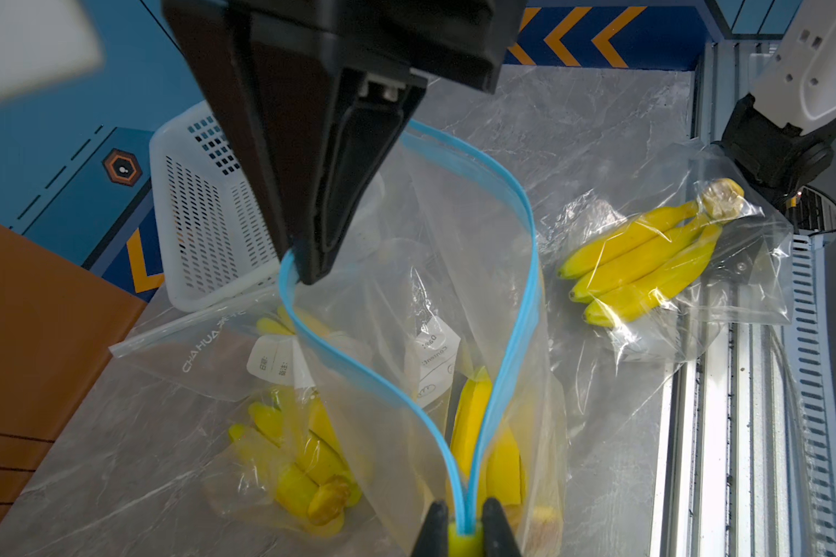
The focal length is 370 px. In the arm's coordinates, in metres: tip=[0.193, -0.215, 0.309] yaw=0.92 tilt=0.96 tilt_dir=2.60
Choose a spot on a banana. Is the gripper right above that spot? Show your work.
Banana: at (637, 298)
Going straight down, the gripper lands at: (516, 518)
Gap right in the picture ~ 0.144 m
Gap up in the picture ~ 0.197 m
Picture right, in the arm's axes = (cos(yaw), sin(yaw)) = (cos(0.92), sin(0.92)) = (0.606, 0.796)
Picture up, in the arm's axes = (-sin(yaw), cos(yaw)) = (-0.796, 0.606)
Move = gap right * picture right + gap up * picture up = 0.144 * (0.606, 0.796) + 0.197 * (-0.796, 0.606) = (-0.070, 0.234) m
Goal = tip + move = (0.193, -0.215) + (-0.070, 0.234) = (0.123, 0.019) m
Length of the move = sqrt((-0.070)**2 + 0.234**2) = 0.244 m
Lined up (within 0.02 m)? 0.244 >= 0.02, so no
